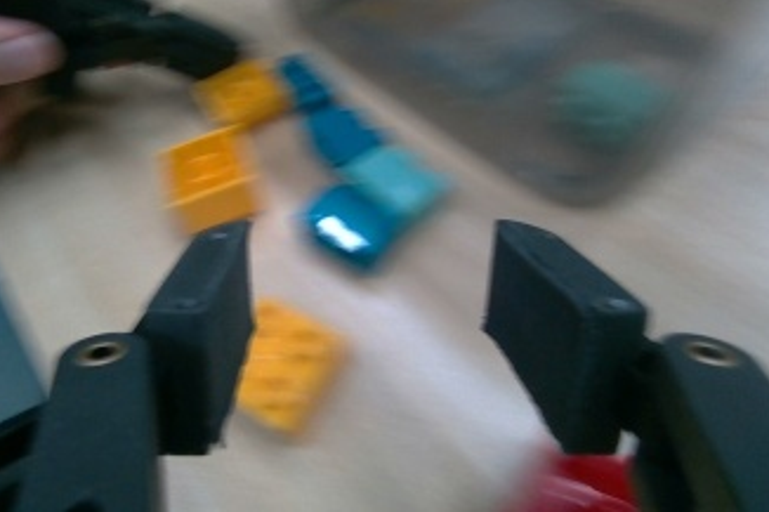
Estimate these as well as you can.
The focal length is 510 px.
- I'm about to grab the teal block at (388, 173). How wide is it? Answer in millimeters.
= 32
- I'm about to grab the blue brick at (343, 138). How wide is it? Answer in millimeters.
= 22
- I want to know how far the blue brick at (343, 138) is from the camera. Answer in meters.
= 0.201
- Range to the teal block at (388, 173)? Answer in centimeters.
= 18.6
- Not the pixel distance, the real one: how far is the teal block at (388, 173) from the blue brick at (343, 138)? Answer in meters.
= 0.027
